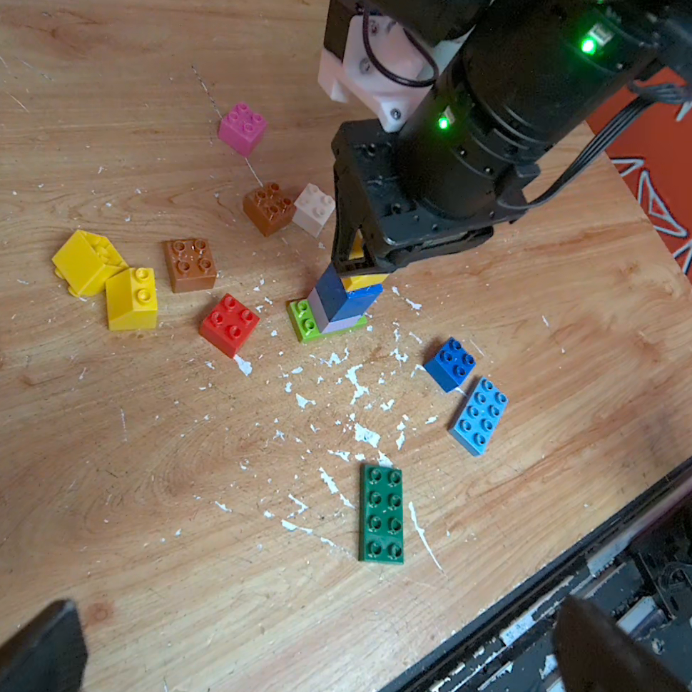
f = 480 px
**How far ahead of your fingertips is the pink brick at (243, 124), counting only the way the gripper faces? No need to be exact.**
41cm

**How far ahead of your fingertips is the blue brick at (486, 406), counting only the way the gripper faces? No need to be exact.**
29cm

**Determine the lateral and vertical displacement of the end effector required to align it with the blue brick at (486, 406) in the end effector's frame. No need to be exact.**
Right 15cm, down 14cm

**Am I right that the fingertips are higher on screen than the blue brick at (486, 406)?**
No

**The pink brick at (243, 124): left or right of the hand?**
Left

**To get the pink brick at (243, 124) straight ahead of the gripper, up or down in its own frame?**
Up

